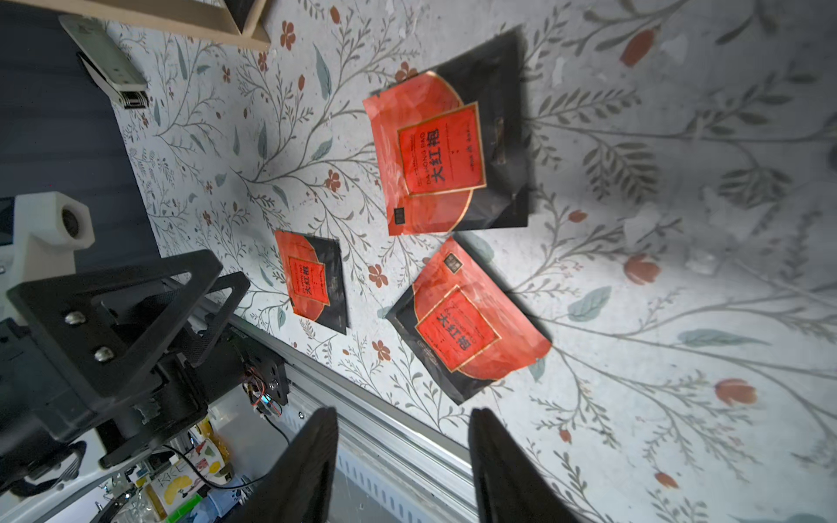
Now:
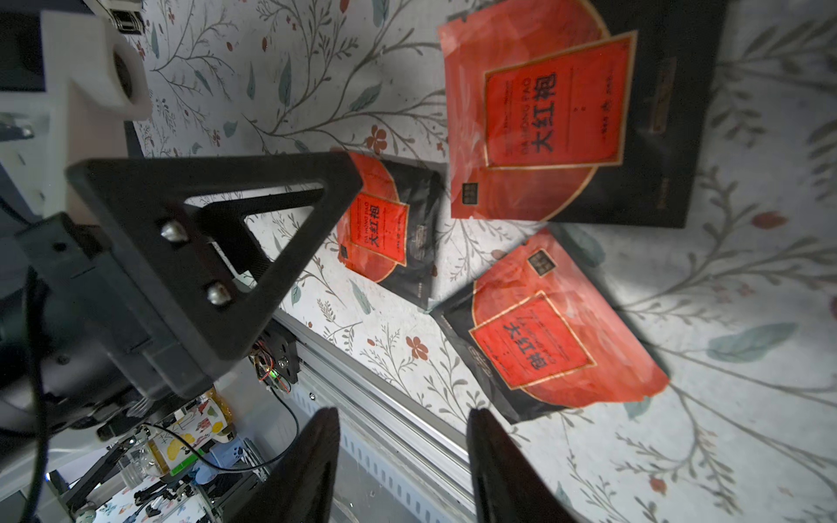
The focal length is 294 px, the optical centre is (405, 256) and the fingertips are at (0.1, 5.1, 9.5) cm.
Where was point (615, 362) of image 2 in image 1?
[513, 334]
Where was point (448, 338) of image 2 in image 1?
[402, 336]
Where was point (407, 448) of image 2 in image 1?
[385, 450]
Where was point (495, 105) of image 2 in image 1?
[406, 151]
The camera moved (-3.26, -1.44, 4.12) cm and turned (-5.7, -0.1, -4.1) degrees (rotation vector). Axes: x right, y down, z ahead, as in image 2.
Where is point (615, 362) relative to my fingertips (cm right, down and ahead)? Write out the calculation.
Same point in image 1: (513, 334)
Lens distortion: small
With the camera's turn undone = (513, 334) rotated by (5.7, 0.1, 4.1) degrees = (506, 311)
Parallax in x = 506 − 615 = -109 px
Pixels from centre = 506 − 405 = 101 px
Depth = (focal length × move right − pixels from centre × move ahead) / parallax = (294 × (-3.26) − 101 × 4.12) / (-109) = (-958.44 − 416.12) / (-109) = -1374.56 / (-109) = 12.6 cm
Right of the camera ≈ 9.1 cm
Down from the camera ≈ 4.3 cm
From the fingertips = (right, down, depth) − fingertips = (9.1, 4.3, 12.6) − (0.1, 5.1, 9.5) = (9.0, -0.8, 3.1) cm
Between the fingers? no
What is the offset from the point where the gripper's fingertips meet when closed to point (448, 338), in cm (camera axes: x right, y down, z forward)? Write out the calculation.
Same point in image 1: (402, 336)
Lens distortion: small
With the camera's turn undone = (402, 336) rotated by (5.7, 0.1, 4.1) degrees = (398, 305)
Parallax in x = 398 − 448 = -50 px
Pixels from centre = 398 − 405 = -7 px
Depth = (focal length × move right − pixels from centre × move ahead) / parallax = (294 × (-3.26) − (-7) × 4.12) / (-50) = (-958.44 − (-28.84)) / (-50) = -929.6 / (-50) = 18.6 cm
Right of the camera ≈ 2.7 cm
Down from the camera ≈ 4.9 cm
From the fingertips = (right, down, depth) − fingertips = (2.7, 4.9, 18.6) − (0.1, 5.1, 9.5) = (2.6, -0.2, 9.1) cm
Between the fingers? no
